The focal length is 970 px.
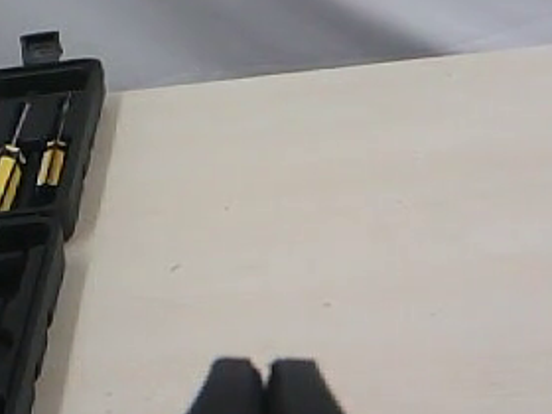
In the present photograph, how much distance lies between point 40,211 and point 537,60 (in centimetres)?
35.9

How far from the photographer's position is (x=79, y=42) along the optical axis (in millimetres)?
1122

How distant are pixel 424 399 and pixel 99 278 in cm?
18.8

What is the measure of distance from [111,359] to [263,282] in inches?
3.34

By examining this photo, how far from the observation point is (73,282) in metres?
0.502

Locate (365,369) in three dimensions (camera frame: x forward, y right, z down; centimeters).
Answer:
(41.7, 3.8, 6.9)

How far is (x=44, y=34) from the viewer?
72.0 cm

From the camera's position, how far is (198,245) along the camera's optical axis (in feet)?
1.699

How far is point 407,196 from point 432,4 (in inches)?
24.13

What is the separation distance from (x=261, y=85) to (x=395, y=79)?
9.5 cm

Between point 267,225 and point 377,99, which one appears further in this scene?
point 377,99

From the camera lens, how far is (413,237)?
0.503 metres

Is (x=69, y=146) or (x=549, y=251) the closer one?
(x=549, y=251)

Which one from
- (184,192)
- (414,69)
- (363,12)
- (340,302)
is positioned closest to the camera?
(340,302)

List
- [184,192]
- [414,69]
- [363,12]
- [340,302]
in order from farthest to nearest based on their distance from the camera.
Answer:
1. [363,12]
2. [414,69]
3. [184,192]
4. [340,302]

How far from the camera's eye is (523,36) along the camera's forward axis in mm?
1114

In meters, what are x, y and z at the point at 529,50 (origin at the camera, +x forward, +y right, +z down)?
(0.689, 0.177, -0.110)

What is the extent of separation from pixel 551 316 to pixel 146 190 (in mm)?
251

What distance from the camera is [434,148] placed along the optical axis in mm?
580

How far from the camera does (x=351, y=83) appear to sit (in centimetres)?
67.5

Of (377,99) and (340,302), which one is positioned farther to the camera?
(377,99)

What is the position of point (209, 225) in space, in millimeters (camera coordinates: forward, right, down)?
(534, -36, 10)

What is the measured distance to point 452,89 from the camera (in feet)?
2.130
